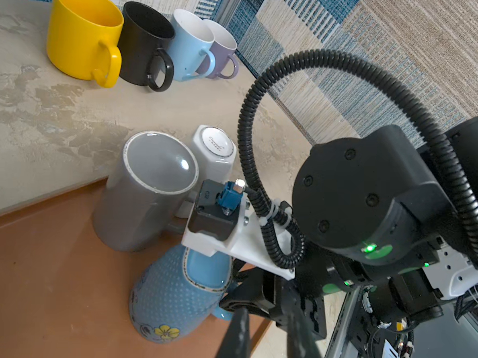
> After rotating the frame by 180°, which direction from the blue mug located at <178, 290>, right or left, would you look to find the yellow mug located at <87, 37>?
right
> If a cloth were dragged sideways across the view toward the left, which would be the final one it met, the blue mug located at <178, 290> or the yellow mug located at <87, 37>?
the yellow mug
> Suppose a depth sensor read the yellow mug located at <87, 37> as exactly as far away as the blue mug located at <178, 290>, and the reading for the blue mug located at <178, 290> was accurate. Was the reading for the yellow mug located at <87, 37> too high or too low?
too low
